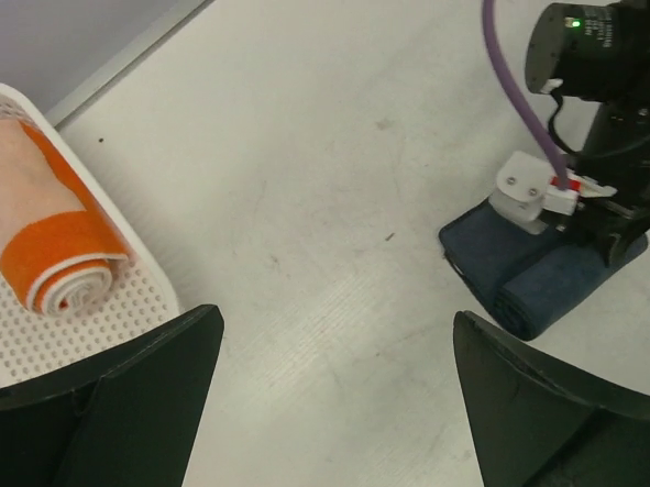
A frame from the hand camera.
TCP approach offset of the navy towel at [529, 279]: 168 millimetres
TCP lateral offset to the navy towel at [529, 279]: Right by 171 millimetres
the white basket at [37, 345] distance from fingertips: 434 millimetres
